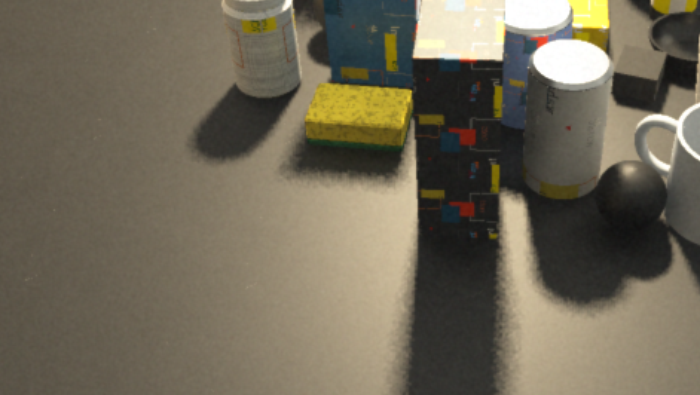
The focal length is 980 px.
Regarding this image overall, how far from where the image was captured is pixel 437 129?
717 mm

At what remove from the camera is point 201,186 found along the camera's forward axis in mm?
860

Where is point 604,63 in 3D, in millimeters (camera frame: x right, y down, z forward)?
(197, -104, 746)

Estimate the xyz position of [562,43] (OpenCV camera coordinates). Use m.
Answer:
(0.169, -0.123, 0.769)

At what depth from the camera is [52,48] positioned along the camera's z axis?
103.3 centimetres

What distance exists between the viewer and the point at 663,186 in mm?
754

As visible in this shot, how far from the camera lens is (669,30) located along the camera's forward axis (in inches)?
38.04

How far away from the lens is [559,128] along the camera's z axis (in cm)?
75.8

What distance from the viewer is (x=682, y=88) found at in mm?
913

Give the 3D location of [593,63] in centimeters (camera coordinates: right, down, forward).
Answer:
(18.9, -10.4, 74.7)

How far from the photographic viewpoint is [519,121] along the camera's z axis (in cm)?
87.2

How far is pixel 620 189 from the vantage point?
0.747m
